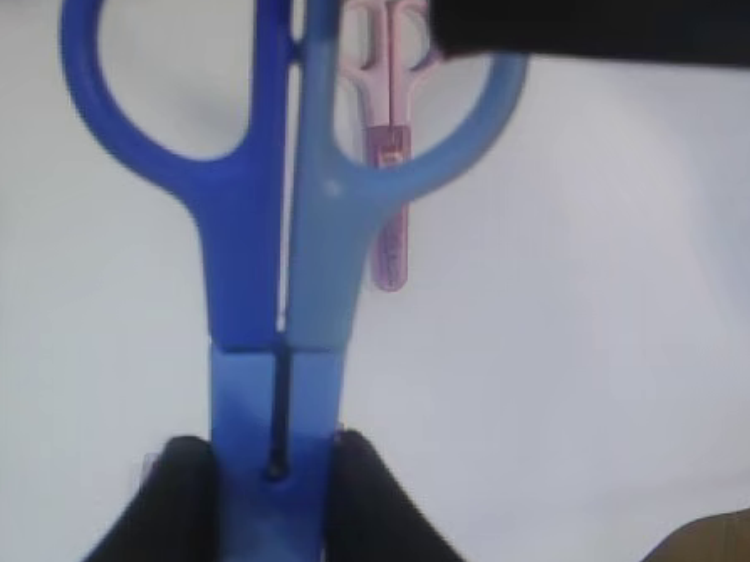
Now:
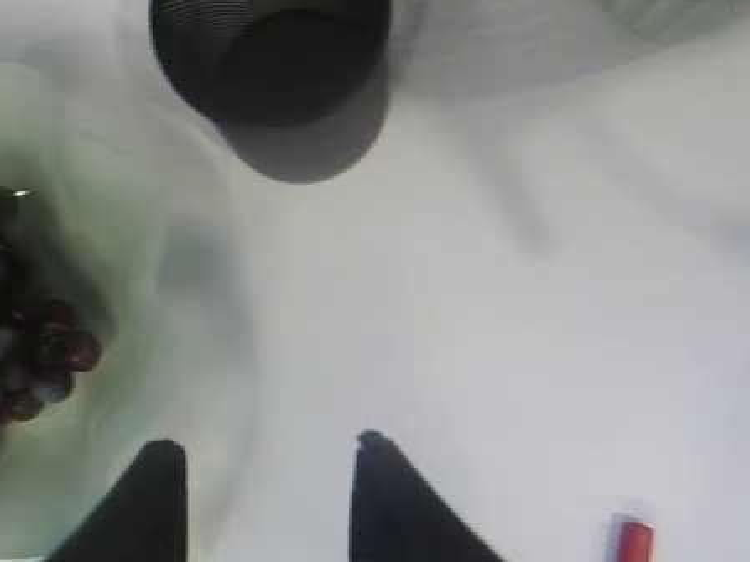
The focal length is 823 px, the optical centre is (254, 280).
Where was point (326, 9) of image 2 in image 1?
out of view
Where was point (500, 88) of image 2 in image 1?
out of view
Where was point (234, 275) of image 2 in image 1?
out of view
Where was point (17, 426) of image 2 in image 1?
out of view
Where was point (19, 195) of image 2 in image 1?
out of view
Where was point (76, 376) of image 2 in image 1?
out of view
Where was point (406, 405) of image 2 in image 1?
out of view
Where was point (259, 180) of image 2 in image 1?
out of view
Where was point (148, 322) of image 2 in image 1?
out of view
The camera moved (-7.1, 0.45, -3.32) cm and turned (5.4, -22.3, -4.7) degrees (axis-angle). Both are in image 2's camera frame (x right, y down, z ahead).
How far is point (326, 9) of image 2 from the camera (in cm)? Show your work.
In image 1: out of view, so can't triangulate
Depth ≈ 37.0 cm
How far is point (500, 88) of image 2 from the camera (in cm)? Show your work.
In image 1: out of view, so can't triangulate
Depth ≈ 37.1 cm
